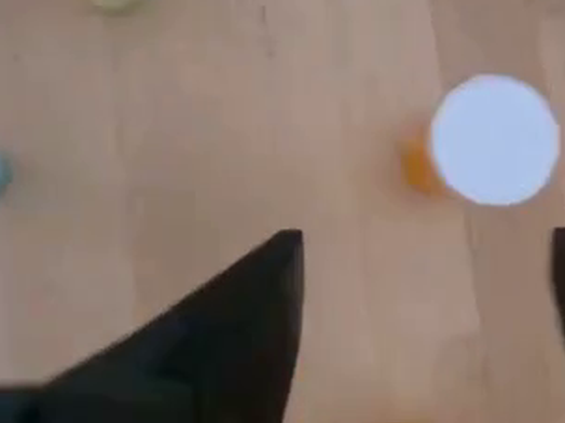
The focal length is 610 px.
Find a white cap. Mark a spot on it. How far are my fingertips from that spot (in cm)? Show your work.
Where the fingertips would meet: at (429, 265), depth ~ 10.9 cm
White cap: at (493, 131), depth ~ 20.1 cm
Ahead = object depth - fingertip depth = 20.1 - 10.9 = 9.2 cm
Right of the fingertips ~ 3.0 cm
Down from the fingertips ~ -2.9 cm
Distance = sqrt(ahead**2 + right**2 + down**2) = sqrt(9.2**2 + 3.0**2 + (-2.9)**2) = 10.1 cm
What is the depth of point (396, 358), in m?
0.26
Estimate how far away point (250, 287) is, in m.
0.08
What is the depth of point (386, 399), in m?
0.26
